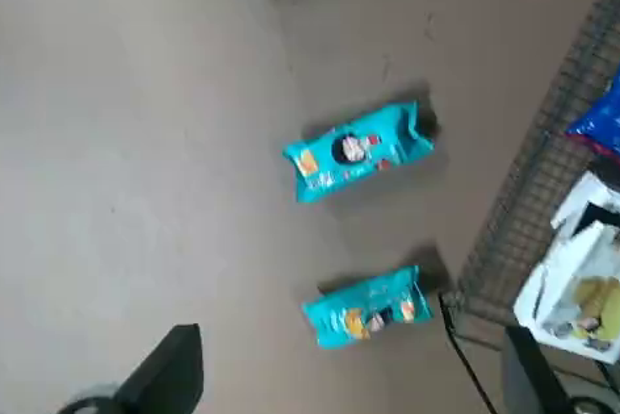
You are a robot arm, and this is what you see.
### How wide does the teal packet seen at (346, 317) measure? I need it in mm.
49 millimeters.

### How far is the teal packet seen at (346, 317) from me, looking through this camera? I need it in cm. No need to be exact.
48 centimeters.

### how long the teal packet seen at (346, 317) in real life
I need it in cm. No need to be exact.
11 centimeters.

